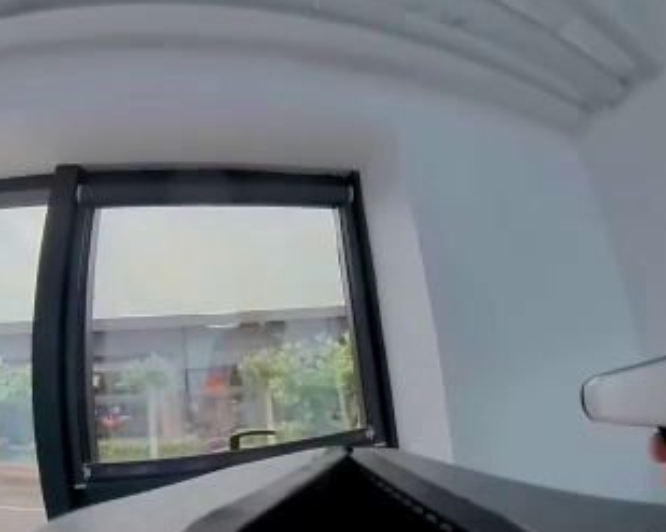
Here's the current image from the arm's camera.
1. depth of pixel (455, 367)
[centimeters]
67.6 centimeters
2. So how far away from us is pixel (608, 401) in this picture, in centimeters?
10.0 centimeters
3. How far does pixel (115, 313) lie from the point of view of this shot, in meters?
0.803 meters
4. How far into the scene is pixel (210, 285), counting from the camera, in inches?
35.7 inches
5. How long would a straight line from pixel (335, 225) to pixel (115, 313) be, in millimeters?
725 millimeters
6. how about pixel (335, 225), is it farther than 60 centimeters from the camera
yes
